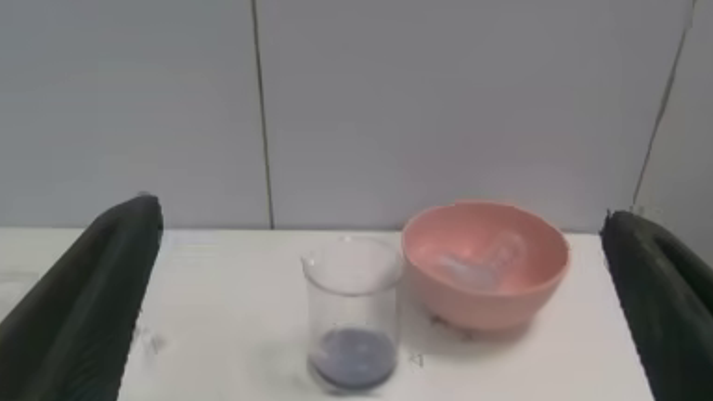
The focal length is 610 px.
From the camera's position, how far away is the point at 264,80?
61.0 centimetres

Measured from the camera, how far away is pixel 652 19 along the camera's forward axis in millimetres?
570

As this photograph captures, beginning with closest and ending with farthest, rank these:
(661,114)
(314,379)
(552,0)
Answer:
(314,379), (552,0), (661,114)

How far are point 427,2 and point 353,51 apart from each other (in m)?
0.081

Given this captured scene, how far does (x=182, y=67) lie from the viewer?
0.606m

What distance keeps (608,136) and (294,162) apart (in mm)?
325

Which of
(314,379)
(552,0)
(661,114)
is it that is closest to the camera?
(314,379)

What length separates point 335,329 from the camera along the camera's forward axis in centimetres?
45.0

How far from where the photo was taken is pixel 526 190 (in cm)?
66.4

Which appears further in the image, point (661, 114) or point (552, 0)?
point (661, 114)

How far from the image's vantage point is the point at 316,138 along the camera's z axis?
64.0 centimetres

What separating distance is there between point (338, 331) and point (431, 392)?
9.9 centimetres

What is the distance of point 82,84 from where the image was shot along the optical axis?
61.8cm

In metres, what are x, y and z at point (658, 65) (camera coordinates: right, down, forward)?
(0.285, -0.126, 0.591)

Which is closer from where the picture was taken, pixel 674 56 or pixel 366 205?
pixel 674 56

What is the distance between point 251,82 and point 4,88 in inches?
10.31

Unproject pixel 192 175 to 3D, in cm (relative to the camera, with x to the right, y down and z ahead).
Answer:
(-18.3, -2.7, 66.6)

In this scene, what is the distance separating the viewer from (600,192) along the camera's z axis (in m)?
0.662

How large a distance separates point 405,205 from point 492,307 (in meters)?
0.216

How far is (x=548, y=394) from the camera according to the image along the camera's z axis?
1.577ft

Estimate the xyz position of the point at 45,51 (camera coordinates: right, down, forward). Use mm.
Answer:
(-312, -149, 602)

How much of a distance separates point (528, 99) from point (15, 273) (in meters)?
0.554

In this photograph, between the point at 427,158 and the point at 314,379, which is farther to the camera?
the point at 427,158
